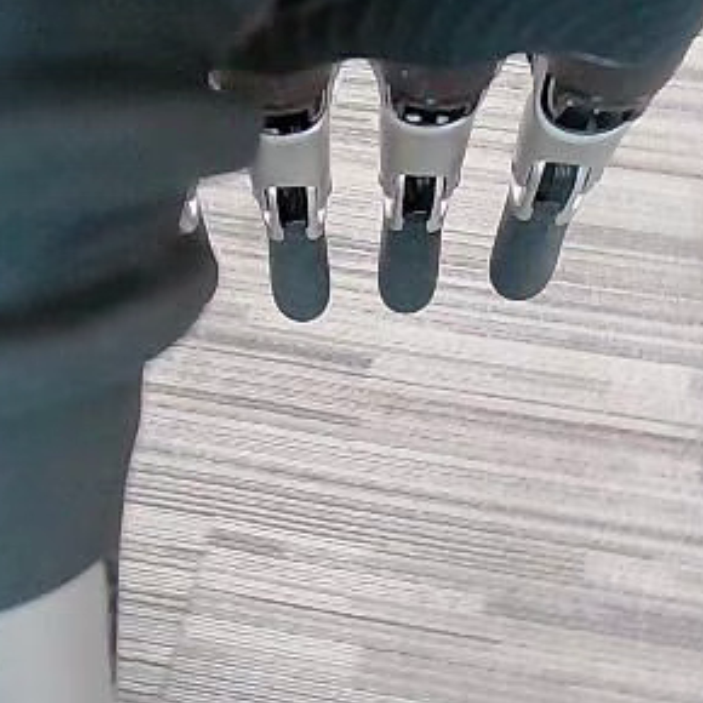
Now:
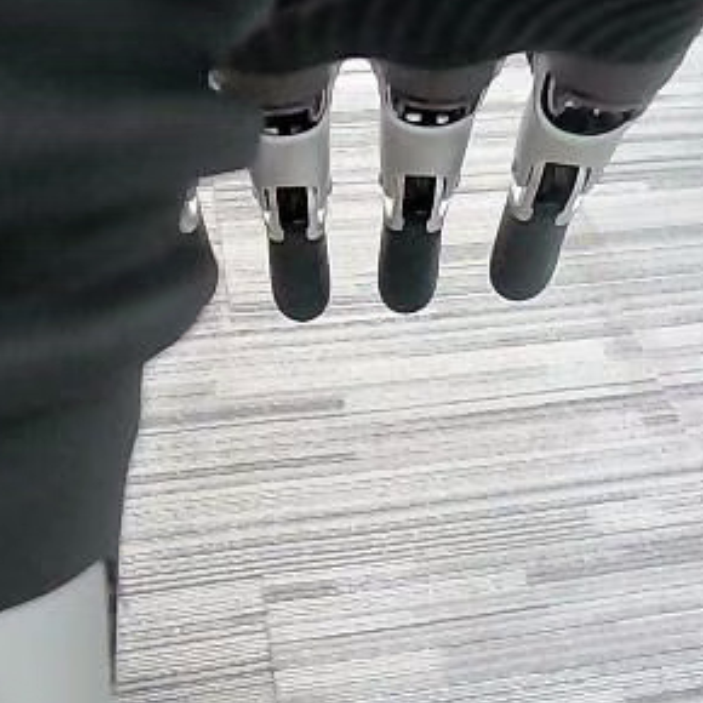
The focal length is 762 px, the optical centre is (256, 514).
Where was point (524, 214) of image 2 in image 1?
on the gripper
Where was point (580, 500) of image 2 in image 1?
[583, 541]
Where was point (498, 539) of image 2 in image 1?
[471, 554]
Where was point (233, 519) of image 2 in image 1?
[206, 452]
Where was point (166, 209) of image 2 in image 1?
on the gripper
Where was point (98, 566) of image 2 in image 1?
on the gripper
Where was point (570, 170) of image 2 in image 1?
on the gripper
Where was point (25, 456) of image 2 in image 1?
on the gripper
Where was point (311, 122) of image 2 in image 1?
on the gripper
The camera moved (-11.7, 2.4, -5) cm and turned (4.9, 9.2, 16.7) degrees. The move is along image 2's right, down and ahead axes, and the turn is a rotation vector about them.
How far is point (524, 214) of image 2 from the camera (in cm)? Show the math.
Same point in image 1: it moves with the camera, so can't triangulate
Depth by eye ≈ 15.6 cm
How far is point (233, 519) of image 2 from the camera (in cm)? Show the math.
Same point in image 1: (206, 452)
Lens distortion: small
Without the rotation = (206, 452) rotated by (-4.9, -9.2, -16.7) degrees = (76, 551)
Shift in x = 76 − 233 = -157 px
Pixels from centre = 76 − 256 = -180 px
Depth = (focal length × move right − pixels from centre × move ahead) / shift = (762 × (-11.7) − (-180) × (-5)) / (-157) = (-8915.4 − 900) / (-157) = -9815.4 / (-157) = 62.5 cm
